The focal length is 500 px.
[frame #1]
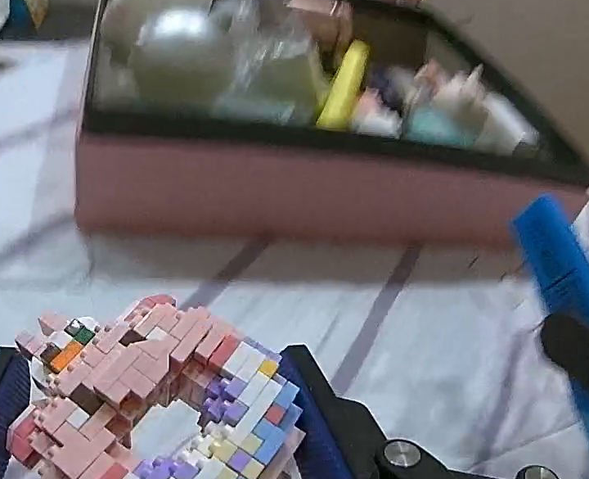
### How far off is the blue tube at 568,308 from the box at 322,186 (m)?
About 0.108 m.

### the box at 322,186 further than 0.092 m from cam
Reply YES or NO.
YES.

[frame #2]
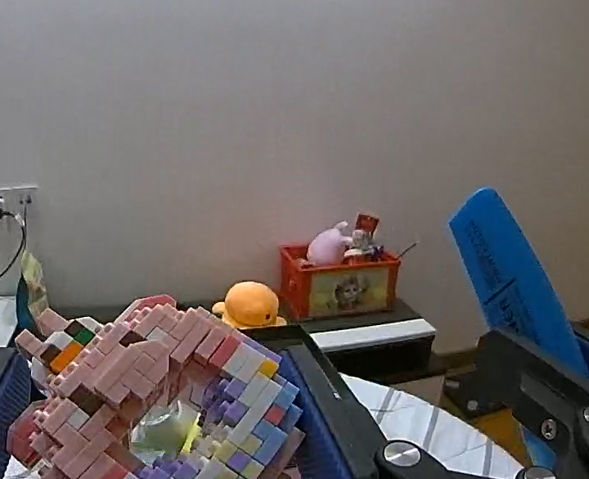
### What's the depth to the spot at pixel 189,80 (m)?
About 1.366 m.

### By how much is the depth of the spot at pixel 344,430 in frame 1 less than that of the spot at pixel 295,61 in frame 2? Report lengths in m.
1.360 m.

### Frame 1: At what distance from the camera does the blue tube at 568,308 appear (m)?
About 0.157 m.

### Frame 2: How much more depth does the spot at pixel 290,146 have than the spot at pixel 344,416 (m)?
About 1.416 m.

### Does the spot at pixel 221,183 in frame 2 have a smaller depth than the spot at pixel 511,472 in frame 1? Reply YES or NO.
NO.

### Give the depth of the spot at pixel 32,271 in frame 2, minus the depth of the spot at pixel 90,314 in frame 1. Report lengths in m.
1.067 m.

